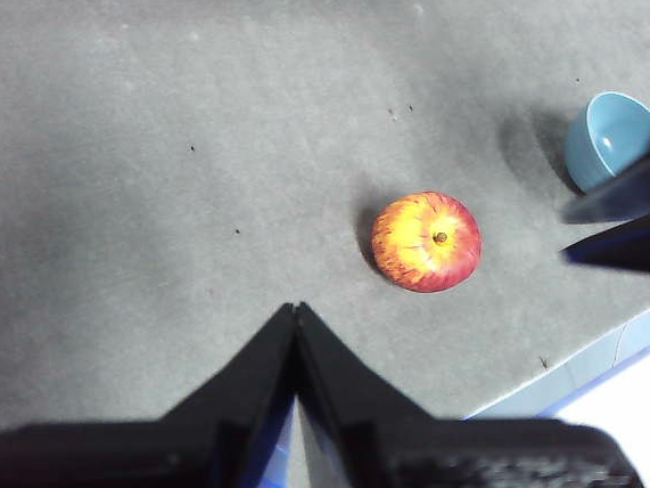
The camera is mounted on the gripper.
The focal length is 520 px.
The apple less wide than 10 centimetres? True or false? -> True.
What's the range from the camera to the apple? Round it. -> 36 centimetres.
How far is the apple at (426,236) to the blue bowl at (608,137)? Round it. -> 31 centimetres.
the depth at the blue bowl? Round it. -> 54 centimetres.
